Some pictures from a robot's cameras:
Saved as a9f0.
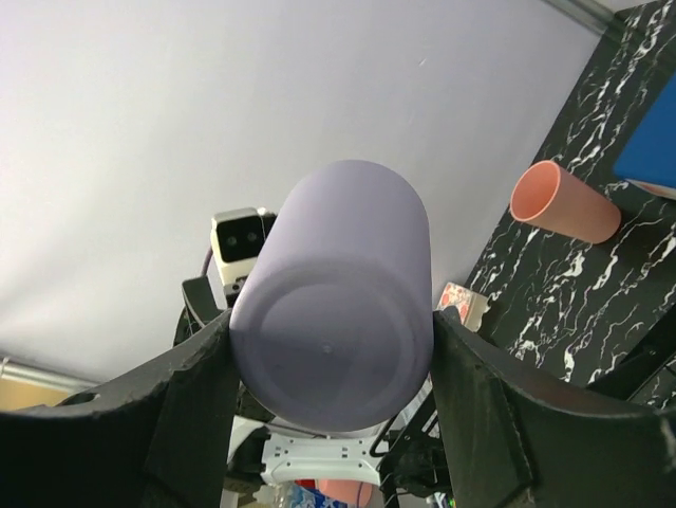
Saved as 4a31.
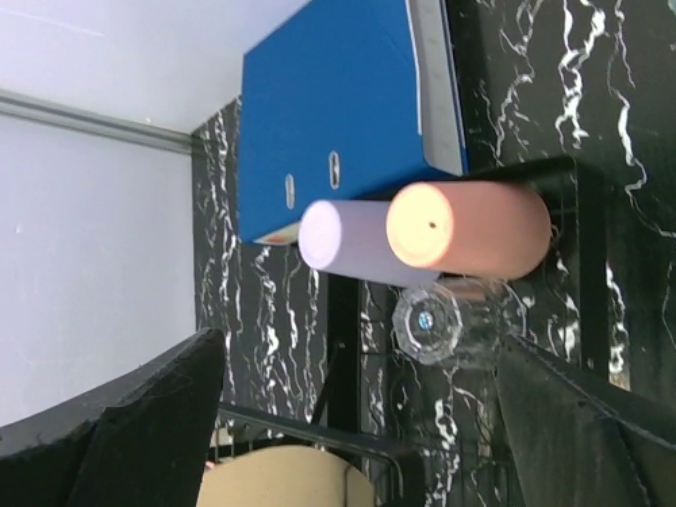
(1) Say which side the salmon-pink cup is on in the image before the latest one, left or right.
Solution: right
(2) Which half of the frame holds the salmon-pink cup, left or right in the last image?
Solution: right
